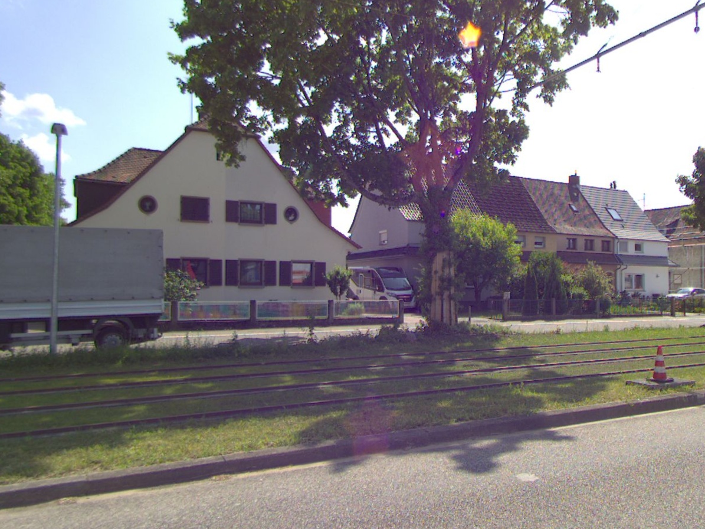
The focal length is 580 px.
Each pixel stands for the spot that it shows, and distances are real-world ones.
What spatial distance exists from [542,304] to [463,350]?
1823 cm

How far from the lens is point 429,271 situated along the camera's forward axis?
17.9m

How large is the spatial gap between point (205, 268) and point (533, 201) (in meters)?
27.1

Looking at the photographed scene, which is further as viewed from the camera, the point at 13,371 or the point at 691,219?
the point at 691,219

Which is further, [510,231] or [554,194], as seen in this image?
[554,194]

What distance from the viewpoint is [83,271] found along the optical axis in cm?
1365

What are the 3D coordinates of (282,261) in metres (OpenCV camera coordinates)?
(-3.39, -0.13, 29.90)

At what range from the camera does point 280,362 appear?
460 inches

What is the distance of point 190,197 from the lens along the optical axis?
92.4 ft

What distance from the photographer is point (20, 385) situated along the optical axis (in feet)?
31.2

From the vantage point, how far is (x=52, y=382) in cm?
966

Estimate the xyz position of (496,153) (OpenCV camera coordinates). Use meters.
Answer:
(4.80, -3.53, 18.94)

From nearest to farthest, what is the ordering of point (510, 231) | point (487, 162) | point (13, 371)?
1. point (13, 371)
2. point (487, 162)
3. point (510, 231)

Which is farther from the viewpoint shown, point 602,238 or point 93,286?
point 602,238

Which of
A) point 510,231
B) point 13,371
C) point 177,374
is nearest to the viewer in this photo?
point 177,374

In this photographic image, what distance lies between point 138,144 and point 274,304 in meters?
11.1

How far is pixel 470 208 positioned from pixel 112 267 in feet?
99.9

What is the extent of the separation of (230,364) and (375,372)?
3159mm

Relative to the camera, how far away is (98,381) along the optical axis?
953cm

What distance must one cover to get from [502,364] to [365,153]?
365 inches

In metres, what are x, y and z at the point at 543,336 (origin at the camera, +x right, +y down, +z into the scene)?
(5.54, 1.99, 16.22)

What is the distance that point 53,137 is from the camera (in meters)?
12.6

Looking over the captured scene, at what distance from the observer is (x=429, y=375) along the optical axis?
380 inches
